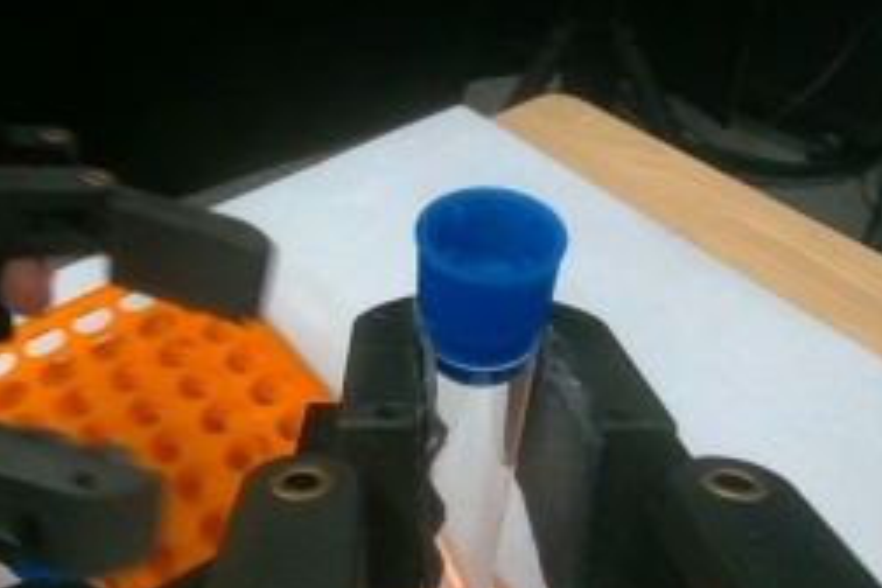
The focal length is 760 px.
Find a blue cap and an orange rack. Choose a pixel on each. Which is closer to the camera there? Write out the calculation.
Blue cap: at (488, 232), depth ≈ 8.1 cm
Orange rack: at (148, 376), depth ≈ 31.9 cm
Compare the depths: 8.1 < 31.9
Closer: blue cap
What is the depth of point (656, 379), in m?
0.361
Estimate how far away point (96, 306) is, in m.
0.359
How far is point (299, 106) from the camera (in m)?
1.246
